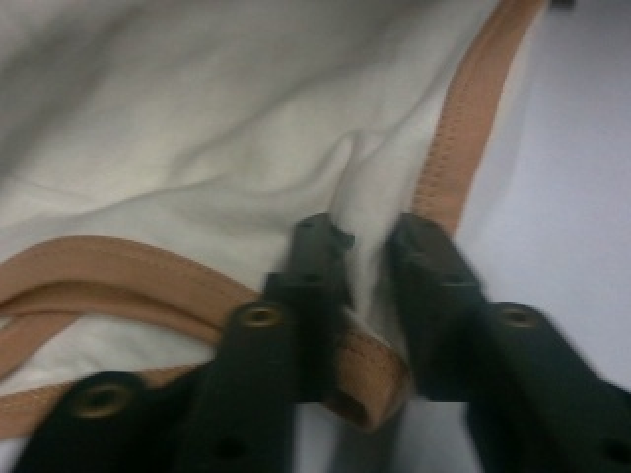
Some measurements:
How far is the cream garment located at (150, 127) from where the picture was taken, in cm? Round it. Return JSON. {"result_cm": 14}
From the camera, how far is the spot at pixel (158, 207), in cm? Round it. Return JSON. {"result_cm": 10}
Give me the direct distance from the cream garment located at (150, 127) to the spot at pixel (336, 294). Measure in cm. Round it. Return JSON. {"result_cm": 9}
